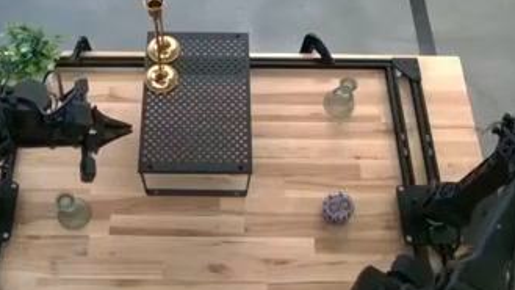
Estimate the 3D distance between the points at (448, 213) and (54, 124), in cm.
71.0
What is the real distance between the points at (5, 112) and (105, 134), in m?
0.180
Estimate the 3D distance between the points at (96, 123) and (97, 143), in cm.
4.9
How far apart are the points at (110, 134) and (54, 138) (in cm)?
9.9
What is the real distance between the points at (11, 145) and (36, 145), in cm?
5.4
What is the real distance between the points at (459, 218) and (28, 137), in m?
0.759
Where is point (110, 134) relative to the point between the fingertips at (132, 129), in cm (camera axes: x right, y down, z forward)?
-3.5, 0.9, -3.0
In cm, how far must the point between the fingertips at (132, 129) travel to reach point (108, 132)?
4.9
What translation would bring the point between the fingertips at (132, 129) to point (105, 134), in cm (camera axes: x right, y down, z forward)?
-4.3, 0.9, -3.5
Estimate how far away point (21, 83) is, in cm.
78.4
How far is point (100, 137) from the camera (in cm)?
87.0
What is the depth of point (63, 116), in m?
0.840
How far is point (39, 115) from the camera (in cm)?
79.0
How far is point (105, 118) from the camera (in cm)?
89.6
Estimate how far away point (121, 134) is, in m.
0.901
